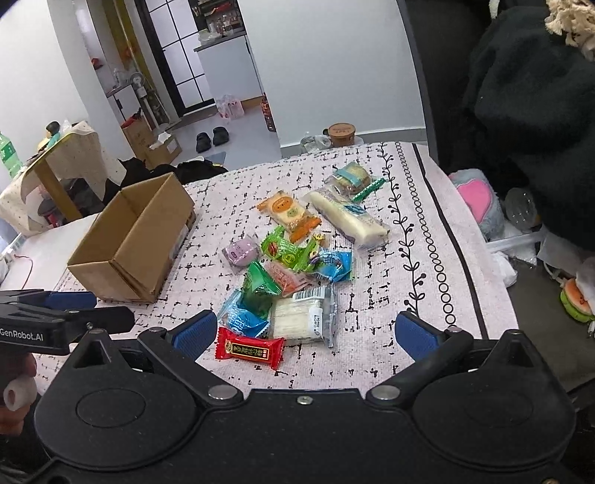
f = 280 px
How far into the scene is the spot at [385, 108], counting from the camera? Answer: 1286 mm.
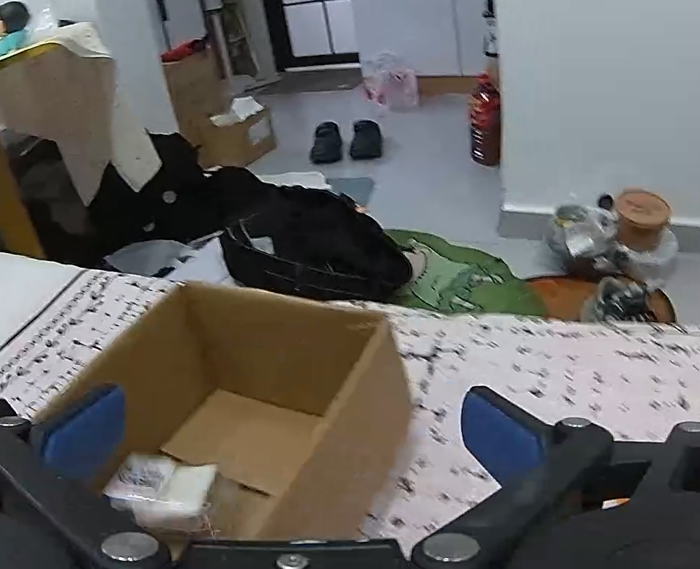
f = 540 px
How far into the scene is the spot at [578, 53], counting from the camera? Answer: 1073 mm.
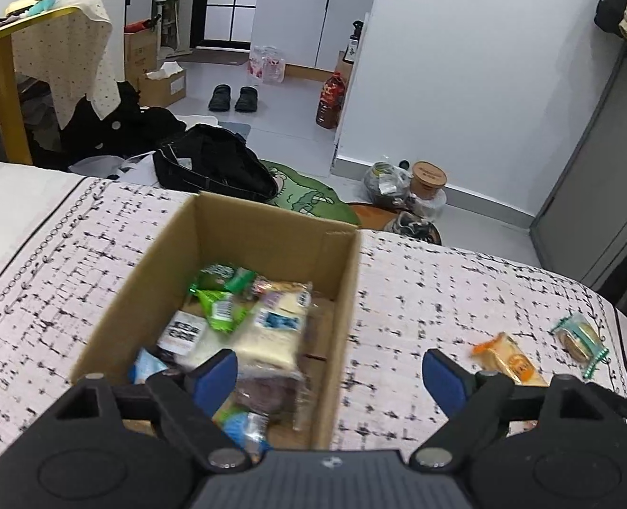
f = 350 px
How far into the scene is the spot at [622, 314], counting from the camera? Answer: 366 mm.
